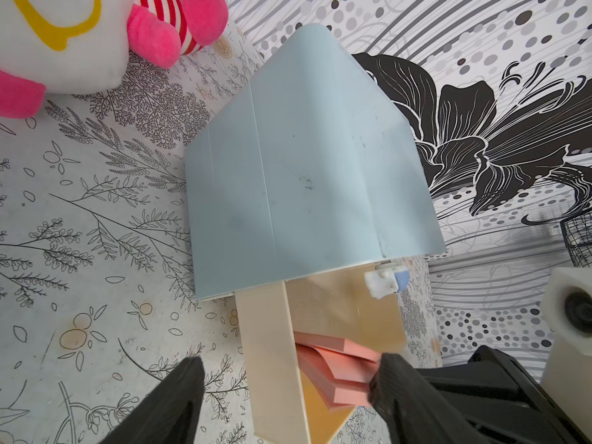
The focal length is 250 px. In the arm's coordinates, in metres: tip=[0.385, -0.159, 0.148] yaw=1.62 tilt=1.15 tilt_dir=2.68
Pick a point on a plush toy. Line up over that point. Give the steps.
Plush toy: at (13, 50)
Where the gripper would land: (145, 360)
Error right in the image: about -0.117 m
Error up in the image: about 0.135 m
Image right, in the arm's axes = (cos(yaw), sin(yaw)) = (cos(1.62), sin(1.62)) = (-0.049, 0.999)
Image up, in the arm's axes = (-sin(yaw), cos(yaw)) = (-0.999, -0.049)
Move = error right * image right + error up * image up = -0.117 * (-0.049, 0.999) + 0.135 * (-0.999, -0.049) = (-0.129, -0.123) m
Goal = tip + move = (0.385, -0.159) + (-0.129, -0.123) = (0.256, -0.282) m
Length of the move = sqrt((-0.129)^2 + (-0.123)^2) = 0.178 m
Already lined up (within 0.02 m)? 0.178 >= 0.02, so no
